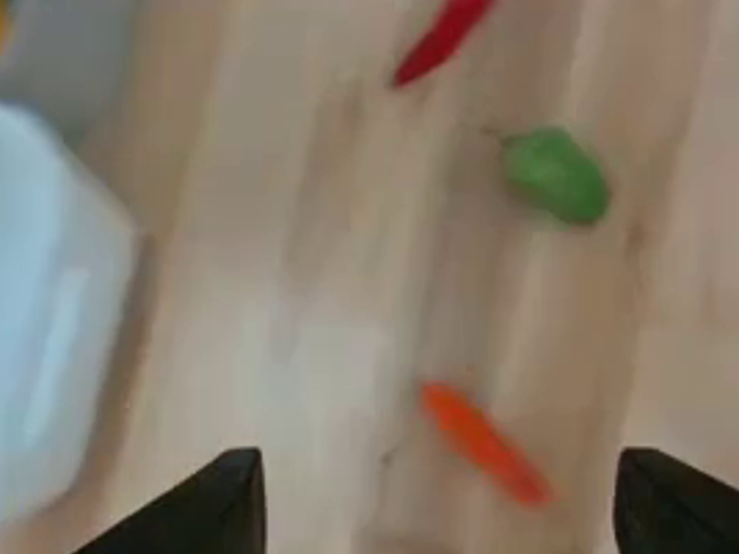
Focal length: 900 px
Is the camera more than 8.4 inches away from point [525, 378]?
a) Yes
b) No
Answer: a
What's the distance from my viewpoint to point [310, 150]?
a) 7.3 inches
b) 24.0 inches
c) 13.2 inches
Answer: c
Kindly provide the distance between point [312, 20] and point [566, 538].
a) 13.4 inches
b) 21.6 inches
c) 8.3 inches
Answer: c
